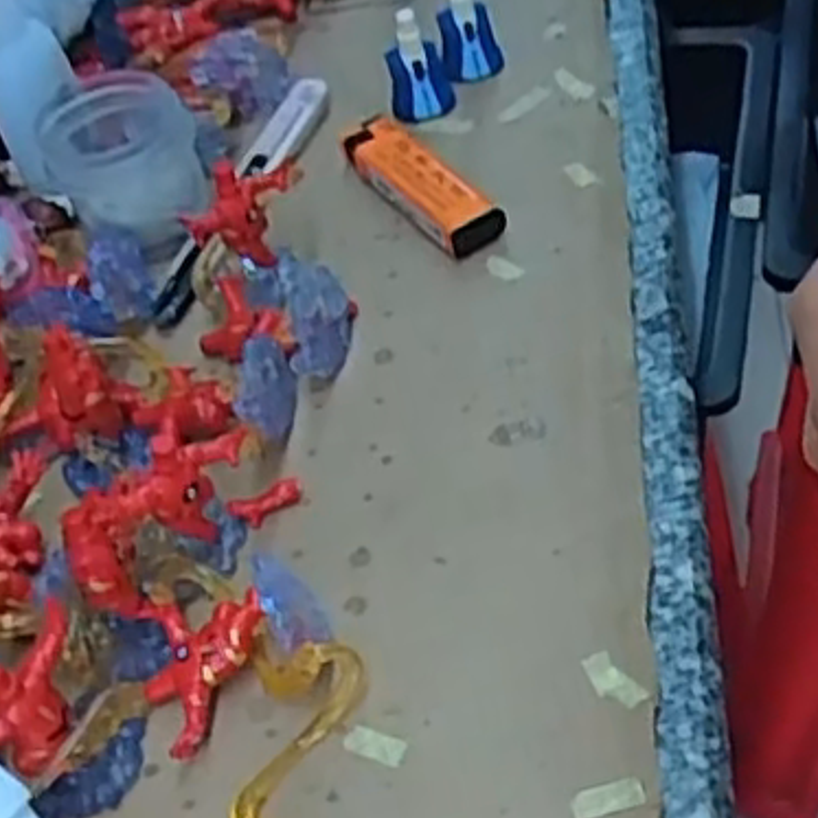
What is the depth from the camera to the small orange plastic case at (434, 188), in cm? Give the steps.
Opposite edges: (356, 129), (491, 244)
Actual size across the view ≈ 6.4 cm
Size in pixels = sqrt((491 - 356)^2 + (244 - 129)^2) = 177 px
Focal length ≈ 1290 px
Distance from the camera = focal length * actual size / size in pixels = 1290 * 6.4 / 177 = 46.6 cm
